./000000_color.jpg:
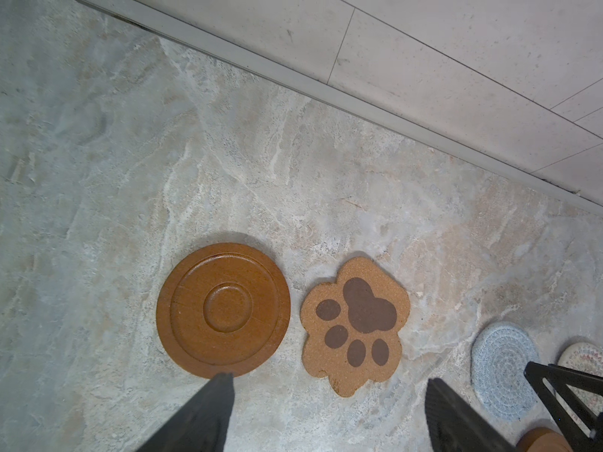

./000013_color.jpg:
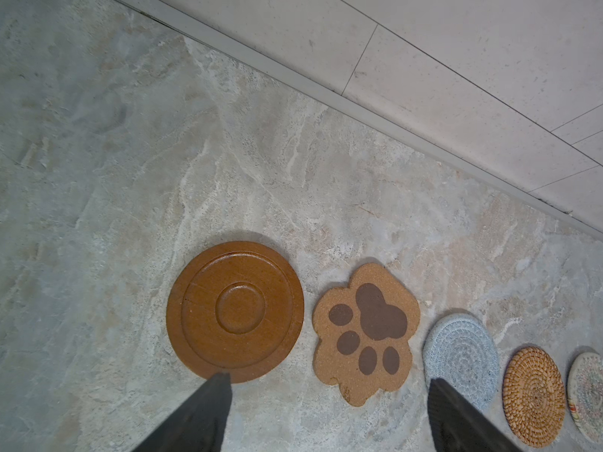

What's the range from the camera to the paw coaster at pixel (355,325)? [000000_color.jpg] 0.258 m
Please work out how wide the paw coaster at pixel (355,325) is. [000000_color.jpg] 0.119 m
